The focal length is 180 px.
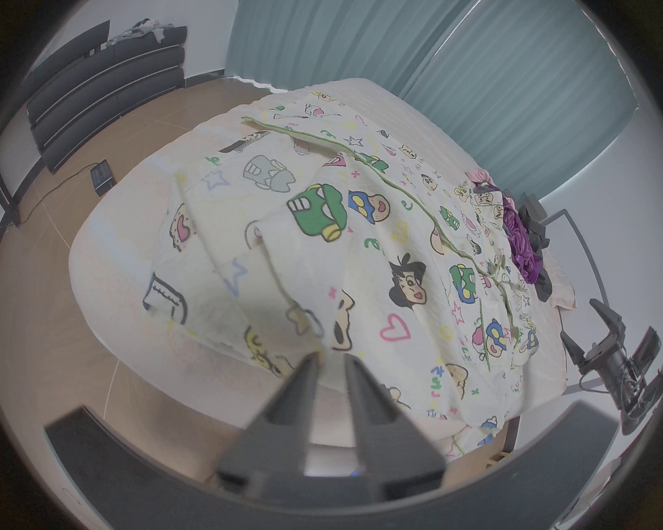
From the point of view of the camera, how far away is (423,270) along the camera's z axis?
0.150 meters

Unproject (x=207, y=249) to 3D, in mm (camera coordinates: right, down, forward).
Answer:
(-75, -9, 95)

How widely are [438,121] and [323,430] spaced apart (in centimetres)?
179.0

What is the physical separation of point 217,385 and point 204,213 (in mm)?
104

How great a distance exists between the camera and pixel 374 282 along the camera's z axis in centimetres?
12.5

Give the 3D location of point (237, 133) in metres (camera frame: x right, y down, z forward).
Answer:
(-0.103, -0.146, 0.157)

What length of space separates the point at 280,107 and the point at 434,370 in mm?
382

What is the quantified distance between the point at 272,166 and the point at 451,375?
249 millimetres

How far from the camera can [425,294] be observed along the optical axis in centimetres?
14.3

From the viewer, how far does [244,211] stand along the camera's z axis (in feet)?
0.377

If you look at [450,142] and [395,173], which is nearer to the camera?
[395,173]

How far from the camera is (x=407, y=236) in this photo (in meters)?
0.155

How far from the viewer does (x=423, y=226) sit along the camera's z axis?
18.0 cm

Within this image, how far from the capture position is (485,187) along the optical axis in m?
0.408

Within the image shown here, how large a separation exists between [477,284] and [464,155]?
104.6 centimetres

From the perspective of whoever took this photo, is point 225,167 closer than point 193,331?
No

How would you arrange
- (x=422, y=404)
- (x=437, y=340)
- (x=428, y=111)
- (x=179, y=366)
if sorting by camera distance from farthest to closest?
(x=428, y=111) > (x=437, y=340) > (x=422, y=404) > (x=179, y=366)

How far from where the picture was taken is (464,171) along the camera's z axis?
0.518 metres

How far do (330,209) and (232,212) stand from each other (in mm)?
67

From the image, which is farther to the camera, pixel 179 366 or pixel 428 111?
pixel 428 111

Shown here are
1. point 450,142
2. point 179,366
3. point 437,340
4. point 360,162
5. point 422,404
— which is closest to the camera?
point 179,366

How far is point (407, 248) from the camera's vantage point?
0.154 metres

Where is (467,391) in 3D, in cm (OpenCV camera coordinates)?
(13.1, 12.1, 12.3)
